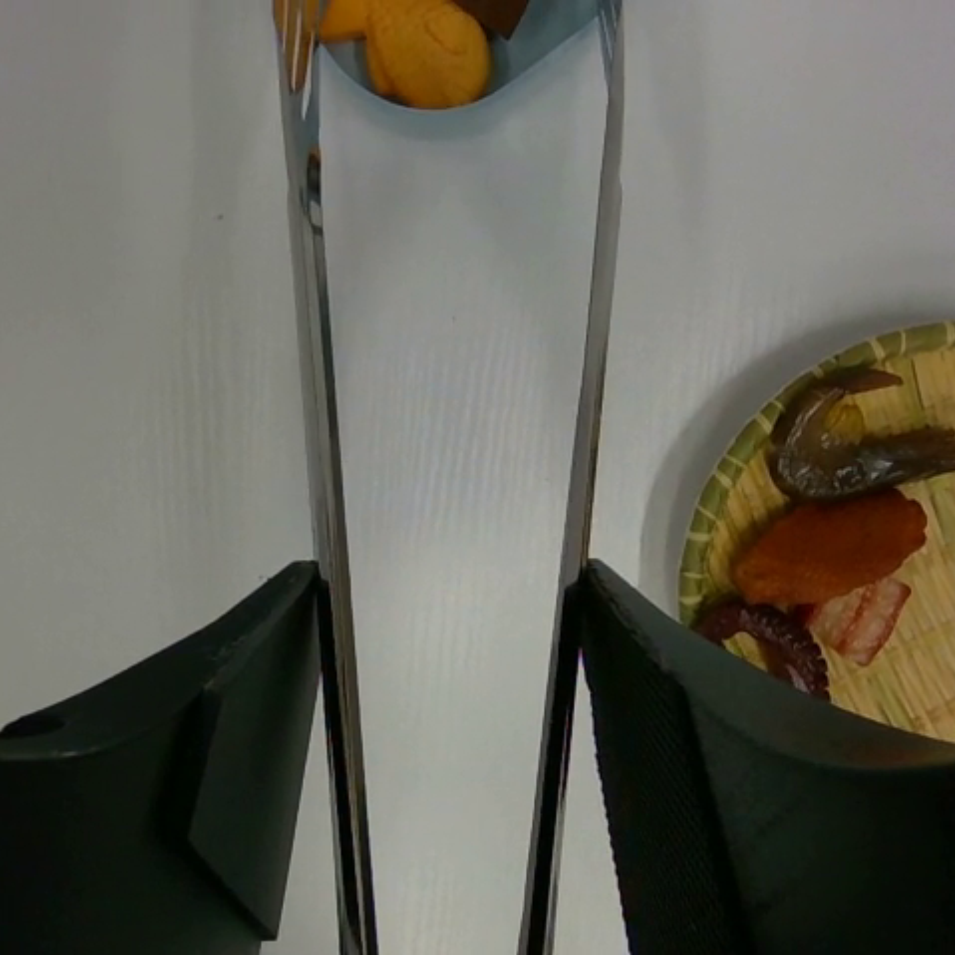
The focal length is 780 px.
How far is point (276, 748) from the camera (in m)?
0.110
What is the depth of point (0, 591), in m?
0.294
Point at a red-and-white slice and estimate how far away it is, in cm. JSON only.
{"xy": [854, 623], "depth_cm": 27.3}
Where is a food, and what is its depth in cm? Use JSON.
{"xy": [818, 553], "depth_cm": 25.6}
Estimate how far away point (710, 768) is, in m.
0.072
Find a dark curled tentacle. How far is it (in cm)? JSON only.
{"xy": [792, 652], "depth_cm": 26.7}
